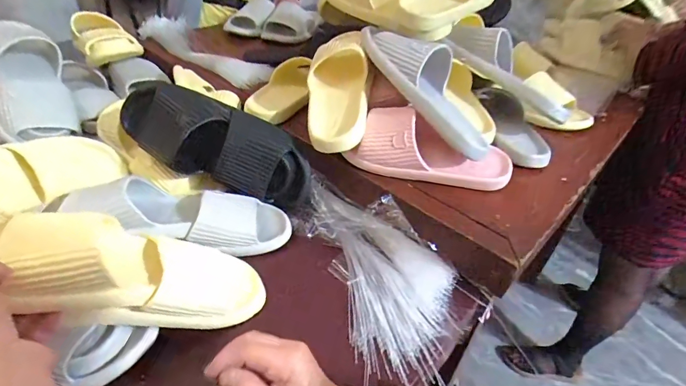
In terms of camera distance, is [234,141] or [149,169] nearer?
[234,141]

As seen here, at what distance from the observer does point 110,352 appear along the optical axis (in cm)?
39.4

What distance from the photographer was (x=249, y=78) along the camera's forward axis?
2.665ft

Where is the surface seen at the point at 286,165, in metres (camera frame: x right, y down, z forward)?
(-0.084, -0.040, 0.578)

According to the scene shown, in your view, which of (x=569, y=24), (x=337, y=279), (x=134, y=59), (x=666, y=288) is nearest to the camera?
(x=337, y=279)

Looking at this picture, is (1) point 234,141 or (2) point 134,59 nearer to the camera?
(1) point 234,141

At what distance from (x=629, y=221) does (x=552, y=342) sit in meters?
0.612

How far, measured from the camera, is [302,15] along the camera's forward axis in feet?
3.297

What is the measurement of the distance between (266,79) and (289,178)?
12.58 inches

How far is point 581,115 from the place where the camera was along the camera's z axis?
76.9cm

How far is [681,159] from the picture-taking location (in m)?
0.800

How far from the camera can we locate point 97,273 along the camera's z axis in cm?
34.3

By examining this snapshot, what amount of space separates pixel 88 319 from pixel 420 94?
0.469 meters

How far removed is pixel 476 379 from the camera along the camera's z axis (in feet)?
3.977

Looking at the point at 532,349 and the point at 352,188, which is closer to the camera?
the point at 352,188

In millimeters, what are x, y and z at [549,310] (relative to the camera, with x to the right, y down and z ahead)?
(767, 436, 1451)

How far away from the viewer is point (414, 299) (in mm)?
489

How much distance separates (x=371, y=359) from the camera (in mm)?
427

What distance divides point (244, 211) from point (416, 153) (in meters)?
0.255

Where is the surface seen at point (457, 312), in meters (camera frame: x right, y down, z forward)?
(0.142, 0.148, 0.482)

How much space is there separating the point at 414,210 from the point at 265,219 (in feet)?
0.701

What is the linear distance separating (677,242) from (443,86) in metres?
0.717

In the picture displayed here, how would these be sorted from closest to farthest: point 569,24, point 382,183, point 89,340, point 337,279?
point 89,340, point 337,279, point 382,183, point 569,24
